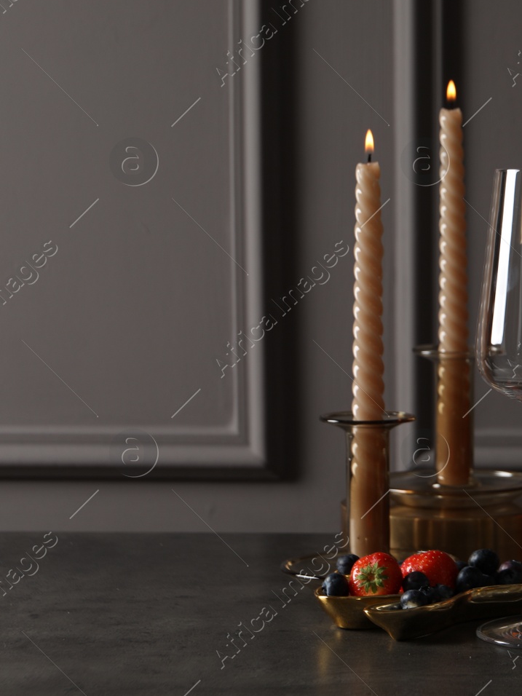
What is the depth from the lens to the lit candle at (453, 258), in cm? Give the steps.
Edges: (453, 80), (453, 486)
Real span parallel to the image plane ≈ 23.2 cm
Span in the image = 486 - 80 = 406 px
Focal length ≈ 2550 px
Depth = focal length · real span / span in the image = 2550 · 23.2 / 406 = 145.7 cm
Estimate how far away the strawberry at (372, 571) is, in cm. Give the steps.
Edges: (348, 575), (402, 575)
Real span parallel to the image plane ≈ 2.7 cm
Span in the image = 402 - 348 = 54 px
Depth = focal length · real span / span in the image = 2550 · 2.7 / 54 = 127.5 cm
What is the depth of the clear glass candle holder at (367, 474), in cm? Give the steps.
Edges: (351, 412), (351, 552)
Real span parallel to the image plane ≈ 7.6 cm
Span in the image = 552 - 412 = 140 px
Depth = focal length · real span / span in the image = 2550 · 7.6 / 140 = 138.4 cm
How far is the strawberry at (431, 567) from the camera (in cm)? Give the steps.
Edges: (401, 563), (456, 578)
Real span parallel to the image plane ≈ 2.9 cm
Span in the image = √((456 - 401)² + (578 - 563)²) = 57 px
Depth = focal length · real span / span in the image = 2550 · 2.9 / 57 = 129.7 cm
